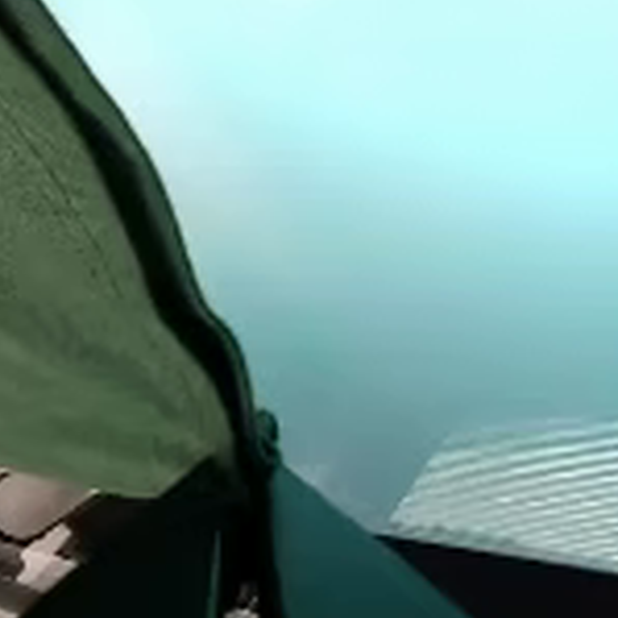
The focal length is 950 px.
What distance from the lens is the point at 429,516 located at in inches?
6.83

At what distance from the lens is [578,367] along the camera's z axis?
0.135 metres

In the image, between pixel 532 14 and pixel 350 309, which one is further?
pixel 350 309

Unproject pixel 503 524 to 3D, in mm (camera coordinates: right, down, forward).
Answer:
(33, 37, 164)

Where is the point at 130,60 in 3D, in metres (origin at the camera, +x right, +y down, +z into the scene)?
(-0.027, -0.038, 0.143)

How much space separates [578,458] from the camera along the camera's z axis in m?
0.146

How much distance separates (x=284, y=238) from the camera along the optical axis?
0.149 meters

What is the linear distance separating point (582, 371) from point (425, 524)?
5.3cm

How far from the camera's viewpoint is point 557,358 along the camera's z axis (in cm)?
13.6

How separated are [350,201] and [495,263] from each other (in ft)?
0.073

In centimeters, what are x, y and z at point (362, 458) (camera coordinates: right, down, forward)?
(1.0, 2.7, 17.3)

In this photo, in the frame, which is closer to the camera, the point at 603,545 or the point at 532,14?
the point at 532,14

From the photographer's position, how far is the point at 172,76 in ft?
0.463

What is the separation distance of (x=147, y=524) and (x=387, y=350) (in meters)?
0.048

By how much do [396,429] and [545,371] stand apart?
1.30 inches

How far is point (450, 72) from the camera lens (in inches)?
4.65

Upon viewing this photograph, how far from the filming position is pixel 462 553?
0.574 ft

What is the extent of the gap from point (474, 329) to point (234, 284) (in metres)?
0.043

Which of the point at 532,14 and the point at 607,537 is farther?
the point at 607,537

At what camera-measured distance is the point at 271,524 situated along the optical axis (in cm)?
13.2

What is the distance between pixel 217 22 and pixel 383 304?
0.157 feet
